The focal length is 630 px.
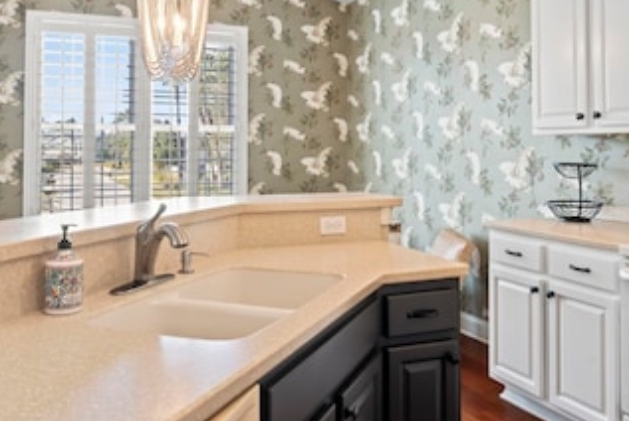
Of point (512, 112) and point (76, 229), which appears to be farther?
point (512, 112)

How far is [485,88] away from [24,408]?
11.9 feet

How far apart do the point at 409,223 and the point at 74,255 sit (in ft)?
12.3

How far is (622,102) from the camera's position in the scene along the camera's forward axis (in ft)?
9.22

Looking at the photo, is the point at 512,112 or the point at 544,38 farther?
the point at 512,112

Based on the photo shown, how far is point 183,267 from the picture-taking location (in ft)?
6.46

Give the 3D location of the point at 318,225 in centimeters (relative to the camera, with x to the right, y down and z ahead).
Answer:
(2, 5, 253)

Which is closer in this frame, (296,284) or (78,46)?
(296,284)

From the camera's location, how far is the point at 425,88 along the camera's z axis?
184 inches

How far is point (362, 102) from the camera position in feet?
18.4

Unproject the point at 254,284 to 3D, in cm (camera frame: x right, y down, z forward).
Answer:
(-19, 23, 208)

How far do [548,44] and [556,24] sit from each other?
0.11m

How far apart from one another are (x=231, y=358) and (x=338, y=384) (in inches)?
20.5

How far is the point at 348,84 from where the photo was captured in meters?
5.78

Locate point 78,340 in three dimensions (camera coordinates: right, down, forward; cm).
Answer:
(-47, 25, 128)

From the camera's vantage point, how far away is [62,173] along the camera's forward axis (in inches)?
193

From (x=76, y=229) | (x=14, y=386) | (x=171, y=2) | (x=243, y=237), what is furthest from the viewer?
(x=171, y=2)

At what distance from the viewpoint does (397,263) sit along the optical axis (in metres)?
2.12

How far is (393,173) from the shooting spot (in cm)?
518

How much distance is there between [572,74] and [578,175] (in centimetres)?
59

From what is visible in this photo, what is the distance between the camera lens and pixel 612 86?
9.35 ft

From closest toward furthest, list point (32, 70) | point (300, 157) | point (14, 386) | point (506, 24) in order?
1. point (14, 386)
2. point (506, 24)
3. point (32, 70)
4. point (300, 157)

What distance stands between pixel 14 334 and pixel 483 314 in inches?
134
